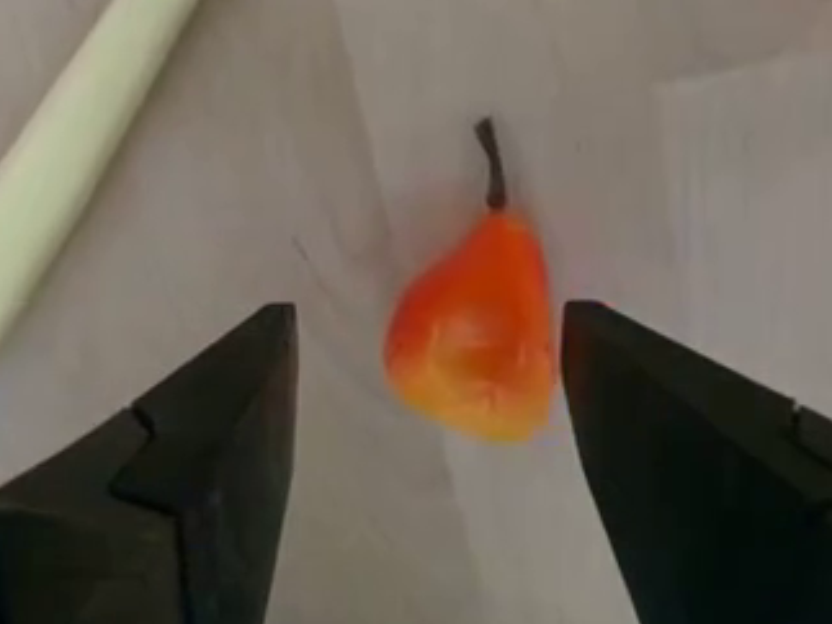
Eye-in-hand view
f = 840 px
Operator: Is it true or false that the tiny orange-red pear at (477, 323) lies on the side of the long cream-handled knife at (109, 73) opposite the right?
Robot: False.
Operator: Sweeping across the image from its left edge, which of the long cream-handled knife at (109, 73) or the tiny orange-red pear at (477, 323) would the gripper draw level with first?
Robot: The long cream-handled knife.
